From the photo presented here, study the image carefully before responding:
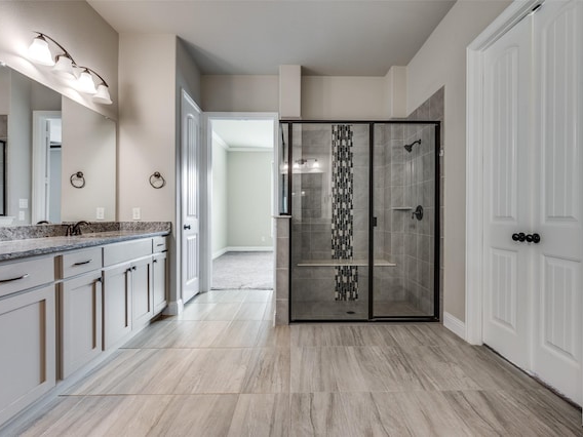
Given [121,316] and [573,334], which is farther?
[121,316]

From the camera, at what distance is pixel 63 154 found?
248 cm

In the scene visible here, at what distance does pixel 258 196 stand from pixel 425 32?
6.07 m

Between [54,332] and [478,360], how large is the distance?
8.51 feet

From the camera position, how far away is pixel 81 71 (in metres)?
2.66

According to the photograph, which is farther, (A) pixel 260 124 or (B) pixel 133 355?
(A) pixel 260 124

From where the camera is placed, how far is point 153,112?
10.4 ft

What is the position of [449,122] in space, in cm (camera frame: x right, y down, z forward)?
(138, -84, 271)

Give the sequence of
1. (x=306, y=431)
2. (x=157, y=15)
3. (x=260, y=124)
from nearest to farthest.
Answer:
1. (x=306, y=431)
2. (x=157, y=15)
3. (x=260, y=124)

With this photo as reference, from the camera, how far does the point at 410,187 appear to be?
3.25 m

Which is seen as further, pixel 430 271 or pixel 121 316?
pixel 430 271

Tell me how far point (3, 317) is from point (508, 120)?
3009mm

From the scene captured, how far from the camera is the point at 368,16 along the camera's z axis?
2.88m

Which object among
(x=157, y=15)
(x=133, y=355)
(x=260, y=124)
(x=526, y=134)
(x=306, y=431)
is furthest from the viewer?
(x=260, y=124)

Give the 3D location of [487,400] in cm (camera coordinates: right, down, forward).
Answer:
(105, 98, 166)

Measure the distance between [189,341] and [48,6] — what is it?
2.73 m

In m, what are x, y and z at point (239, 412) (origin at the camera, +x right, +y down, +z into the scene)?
(-0.26, 0.99, 1.60)

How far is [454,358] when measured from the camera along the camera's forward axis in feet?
7.08

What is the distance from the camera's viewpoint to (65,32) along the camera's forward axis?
252cm

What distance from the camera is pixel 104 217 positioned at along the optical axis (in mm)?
3026

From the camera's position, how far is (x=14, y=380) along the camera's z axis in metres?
1.44

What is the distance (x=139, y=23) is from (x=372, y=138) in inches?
97.3

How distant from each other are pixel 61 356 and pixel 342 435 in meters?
1.53
